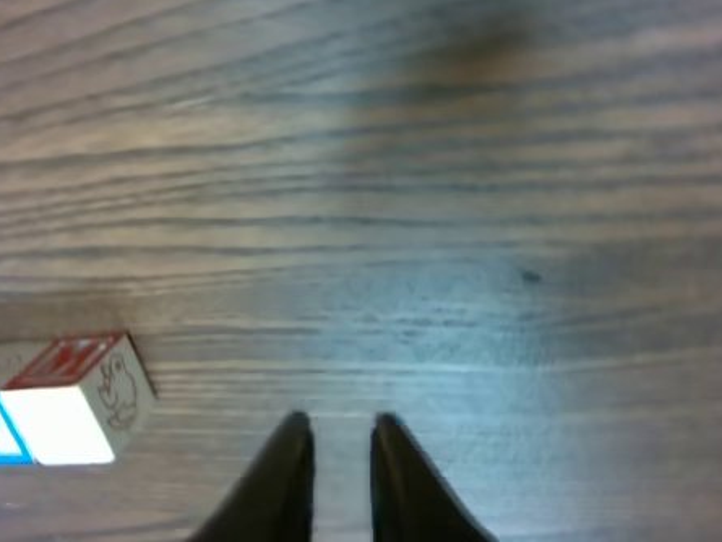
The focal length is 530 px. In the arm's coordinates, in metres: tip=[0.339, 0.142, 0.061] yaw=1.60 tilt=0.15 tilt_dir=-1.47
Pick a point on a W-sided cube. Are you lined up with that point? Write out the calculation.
W-sided cube: at (46, 403)
Going straight down, the gripper lands at: (375, 268)
Offset right in the image ~ -0.098 m
Offset up in the image ~ -0.041 m
Image right, in the arm's axes = (cos(yaw), sin(yaw)) = (cos(1.60), sin(1.60)) = (-0.029, 1.000)
Image up, in the arm's axes = (-sin(yaw), cos(yaw)) = (-1.000, -0.029)
Move = offset right * image right + offset up * image up = -0.098 * (-0.029, 1.000) + (-0.041) * (-1.000, -0.029) = (0.044, -0.097) m
New position = tip + move = (0.339, 0.142) + (0.044, -0.097) = (0.383, 0.045) m
Distance to move = sqrt(0.044**2 + (-0.097)**2) = 0.107 m
Lined up (within 0.02 m)? 0.107 >= 0.02, so no
